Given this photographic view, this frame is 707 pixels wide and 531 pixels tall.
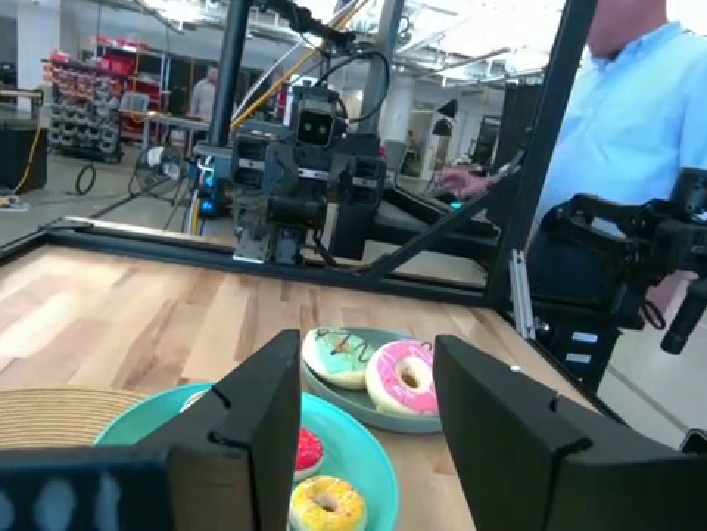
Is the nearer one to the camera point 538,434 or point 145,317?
point 538,434

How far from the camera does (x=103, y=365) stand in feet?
1.221

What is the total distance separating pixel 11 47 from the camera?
11.472 ft

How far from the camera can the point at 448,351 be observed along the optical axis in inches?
3.85

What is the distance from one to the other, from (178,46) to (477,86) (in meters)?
2.298

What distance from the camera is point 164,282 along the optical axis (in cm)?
53.5

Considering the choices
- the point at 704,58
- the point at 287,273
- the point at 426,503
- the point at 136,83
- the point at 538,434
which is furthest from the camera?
the point at 136,83

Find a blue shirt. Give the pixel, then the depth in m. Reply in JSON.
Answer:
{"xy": [659, 103], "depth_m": 0.767}

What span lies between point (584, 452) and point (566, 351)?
81.2cm

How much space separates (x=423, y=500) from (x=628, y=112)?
74.4 cm

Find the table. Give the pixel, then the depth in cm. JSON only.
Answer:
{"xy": [254, 328], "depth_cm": 48.0}

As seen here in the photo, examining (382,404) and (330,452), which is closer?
(330,452)

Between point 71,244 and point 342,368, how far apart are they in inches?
16.31

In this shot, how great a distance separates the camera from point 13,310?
16.60 inches

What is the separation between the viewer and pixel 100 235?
638mm

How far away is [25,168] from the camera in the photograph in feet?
10.373

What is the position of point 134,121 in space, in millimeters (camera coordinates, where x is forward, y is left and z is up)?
(3725, 1748, 1146)

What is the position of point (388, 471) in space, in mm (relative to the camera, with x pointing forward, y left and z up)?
(295, -21, -128)

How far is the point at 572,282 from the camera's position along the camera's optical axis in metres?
0.809
